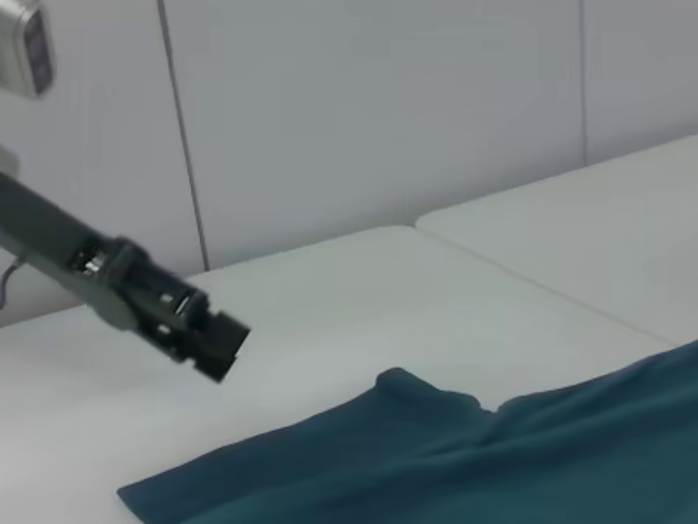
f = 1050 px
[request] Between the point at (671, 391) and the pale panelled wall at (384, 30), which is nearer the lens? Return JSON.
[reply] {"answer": "point at (671, 391)"}
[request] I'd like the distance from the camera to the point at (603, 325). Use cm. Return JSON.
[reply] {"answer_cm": 68.3}
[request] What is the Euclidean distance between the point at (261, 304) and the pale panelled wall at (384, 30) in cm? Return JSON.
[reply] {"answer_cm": 27.9}
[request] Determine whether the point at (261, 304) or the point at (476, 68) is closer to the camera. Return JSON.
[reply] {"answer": "point at (261, 304)"}
